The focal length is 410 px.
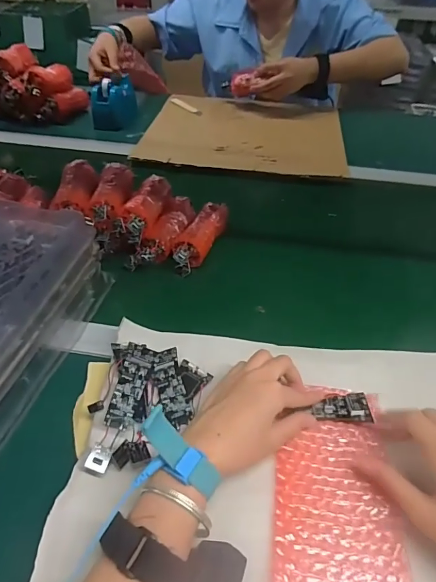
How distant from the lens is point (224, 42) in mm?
1010

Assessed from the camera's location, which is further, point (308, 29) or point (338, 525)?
point (308, 29)

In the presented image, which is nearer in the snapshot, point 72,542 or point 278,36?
point 72,542

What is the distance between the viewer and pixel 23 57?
2.723 feet

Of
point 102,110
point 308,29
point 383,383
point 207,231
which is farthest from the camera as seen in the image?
point 308,29

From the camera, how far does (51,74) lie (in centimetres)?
82.1

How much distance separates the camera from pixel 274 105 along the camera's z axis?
3.137 ft

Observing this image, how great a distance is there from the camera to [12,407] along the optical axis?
359 mm

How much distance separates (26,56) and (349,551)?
991 millimetres

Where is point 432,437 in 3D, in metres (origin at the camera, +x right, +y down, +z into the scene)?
(0.155, 0.106, 0.295)

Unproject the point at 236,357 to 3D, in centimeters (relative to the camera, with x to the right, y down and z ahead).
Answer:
(1.9, 6.8, 41.5)

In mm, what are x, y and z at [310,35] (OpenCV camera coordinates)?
(222, -612, 974)

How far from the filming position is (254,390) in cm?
32.6

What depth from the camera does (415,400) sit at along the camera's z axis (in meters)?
0.390

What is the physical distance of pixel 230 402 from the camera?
0.324 m

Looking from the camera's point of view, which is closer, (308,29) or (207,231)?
(207,231)

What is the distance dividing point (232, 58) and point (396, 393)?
94.4cm

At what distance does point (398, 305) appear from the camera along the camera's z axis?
57.7 centimetres

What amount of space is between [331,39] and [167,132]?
0.484 m

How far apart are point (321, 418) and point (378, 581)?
0.401ft

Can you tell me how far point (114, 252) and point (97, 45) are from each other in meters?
0.579

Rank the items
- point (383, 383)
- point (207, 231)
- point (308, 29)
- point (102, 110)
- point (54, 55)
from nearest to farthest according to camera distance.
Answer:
point (383, 383) → point (207, 231) → point (102, 110) → point (308, 29) → point (54, 55)

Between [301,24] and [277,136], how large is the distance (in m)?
0.330
